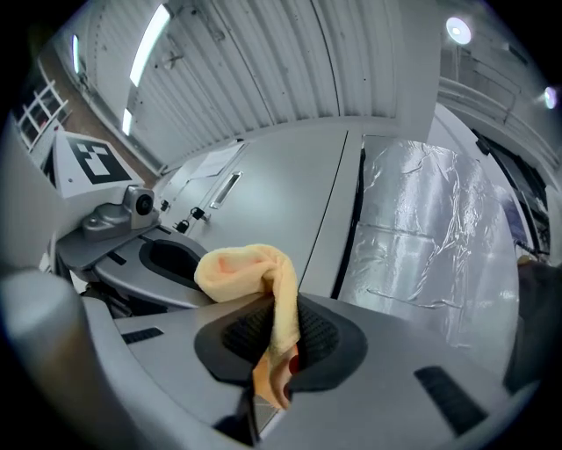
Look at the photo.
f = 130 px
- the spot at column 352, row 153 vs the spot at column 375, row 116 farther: The spot at column 375, row 116
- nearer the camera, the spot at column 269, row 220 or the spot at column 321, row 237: The spot at column 321, row 237
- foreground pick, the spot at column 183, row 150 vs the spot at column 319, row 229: The spot at column 319, row 229
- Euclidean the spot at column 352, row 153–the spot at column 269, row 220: 183 mm
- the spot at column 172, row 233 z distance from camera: 120 mm
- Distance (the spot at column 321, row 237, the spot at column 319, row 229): 11 mm
